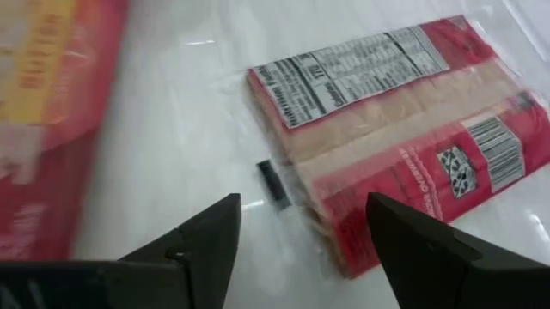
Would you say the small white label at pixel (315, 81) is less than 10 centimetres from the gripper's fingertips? Yes
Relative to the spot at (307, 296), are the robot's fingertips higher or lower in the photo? Higher
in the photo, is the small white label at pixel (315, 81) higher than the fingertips Yes
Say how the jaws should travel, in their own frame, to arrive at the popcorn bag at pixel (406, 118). Right: 5.4 centimetres / up: 2.5 centimetres / forward: 3.9 centimetres
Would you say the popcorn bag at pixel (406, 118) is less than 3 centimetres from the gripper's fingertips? No
